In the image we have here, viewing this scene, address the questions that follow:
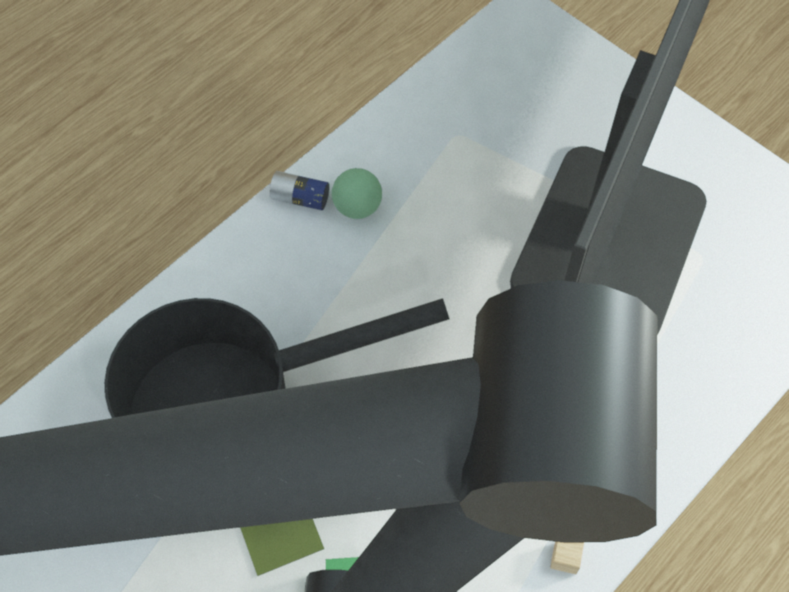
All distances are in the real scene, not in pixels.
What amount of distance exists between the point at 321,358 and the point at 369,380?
0.621 metres

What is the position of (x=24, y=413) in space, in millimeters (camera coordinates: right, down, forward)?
(-382, 122, 1141)

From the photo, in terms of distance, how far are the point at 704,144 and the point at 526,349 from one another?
966 millimetres

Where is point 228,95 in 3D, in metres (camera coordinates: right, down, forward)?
(-0.318, -0.384, 2.123)

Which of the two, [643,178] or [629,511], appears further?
[643,178]

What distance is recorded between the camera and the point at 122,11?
2.224 metres

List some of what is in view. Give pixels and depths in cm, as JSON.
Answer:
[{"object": "monitor", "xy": [652, 204], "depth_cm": 124.9}, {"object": "ball", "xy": [357, 193], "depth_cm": 120.7}]

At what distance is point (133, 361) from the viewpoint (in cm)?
111.6

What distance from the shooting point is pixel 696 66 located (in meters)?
2.158

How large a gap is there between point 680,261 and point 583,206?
0.123 metres

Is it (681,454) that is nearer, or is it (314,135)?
(681,454)

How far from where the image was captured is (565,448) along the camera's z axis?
38.7 cm

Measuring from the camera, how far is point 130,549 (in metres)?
1.075

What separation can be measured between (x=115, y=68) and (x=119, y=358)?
3.989 feet

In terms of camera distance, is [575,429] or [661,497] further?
[661,497]

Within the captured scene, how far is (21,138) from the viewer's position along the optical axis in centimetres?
207.6

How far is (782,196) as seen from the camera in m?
1.267

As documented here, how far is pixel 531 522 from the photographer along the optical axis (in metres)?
0.425
